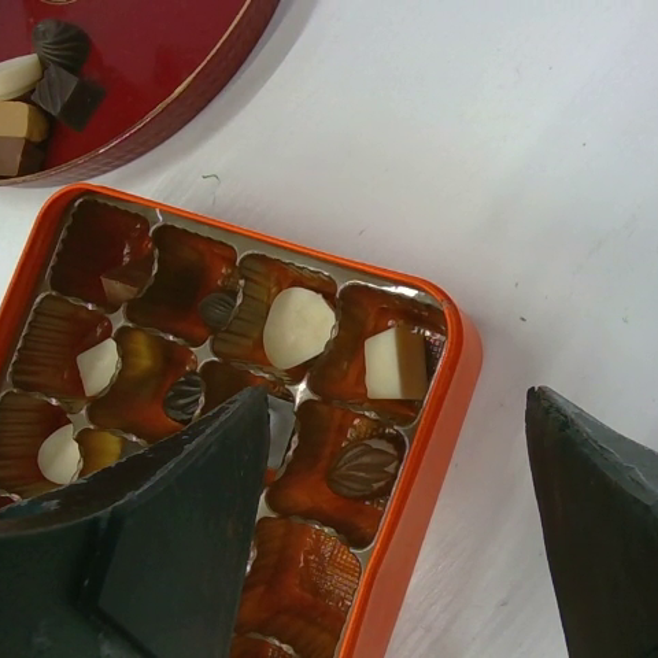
Operator: Say someone nudges the red plate at (172, 44) straight toward the middle of the picture. Would it slide left or right?
Robot: right
Operator: Suppose two grippers wait at opposite side edges of the image. Which one, right or left, has the shorter reach to the chocolate at (67, 95)?
Robot: left
